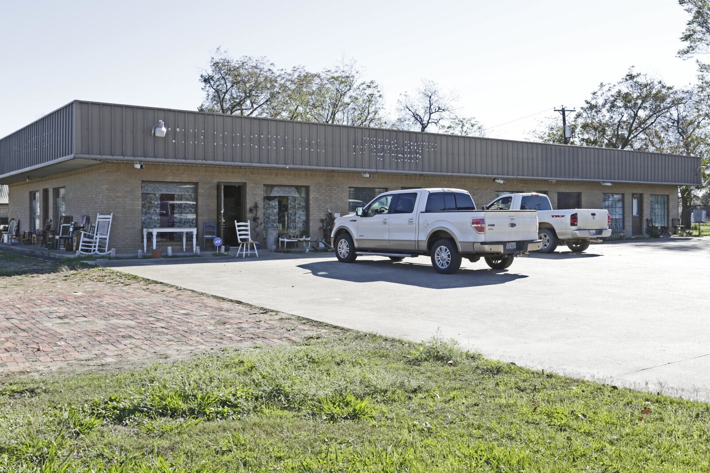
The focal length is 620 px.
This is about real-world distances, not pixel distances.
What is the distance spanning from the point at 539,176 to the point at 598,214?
30.8 ft

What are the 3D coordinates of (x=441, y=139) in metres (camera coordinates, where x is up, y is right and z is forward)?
(4.16, 3.70, 26.67)

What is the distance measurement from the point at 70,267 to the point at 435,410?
13.9 metres

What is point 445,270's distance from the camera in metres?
14.4

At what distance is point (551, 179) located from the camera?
101ft

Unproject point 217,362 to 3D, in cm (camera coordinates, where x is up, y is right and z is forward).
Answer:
(-117, -128, 583)

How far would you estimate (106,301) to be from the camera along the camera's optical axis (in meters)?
10.2

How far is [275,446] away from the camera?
12.6 feet

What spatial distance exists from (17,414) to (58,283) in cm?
906

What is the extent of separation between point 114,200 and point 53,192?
8.07 metres

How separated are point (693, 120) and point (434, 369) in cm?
5612

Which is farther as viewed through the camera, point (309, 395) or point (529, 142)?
point (529, 142)

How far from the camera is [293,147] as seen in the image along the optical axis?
22.4 metres

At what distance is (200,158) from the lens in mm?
20378

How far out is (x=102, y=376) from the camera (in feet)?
17.8

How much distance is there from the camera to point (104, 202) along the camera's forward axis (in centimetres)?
1994

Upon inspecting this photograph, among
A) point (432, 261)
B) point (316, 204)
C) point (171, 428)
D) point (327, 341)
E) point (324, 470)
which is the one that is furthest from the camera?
point (316, 204)

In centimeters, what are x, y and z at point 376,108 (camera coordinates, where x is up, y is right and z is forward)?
(1099, 186, 5321)

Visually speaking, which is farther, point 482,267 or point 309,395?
point 482,267

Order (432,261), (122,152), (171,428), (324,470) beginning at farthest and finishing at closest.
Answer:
(122,152)
(432,261)
(171,428)
(324,470)

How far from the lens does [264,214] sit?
23046mm

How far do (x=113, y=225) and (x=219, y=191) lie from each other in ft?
13.2

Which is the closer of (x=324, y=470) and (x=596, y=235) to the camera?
(x=324, y=470)
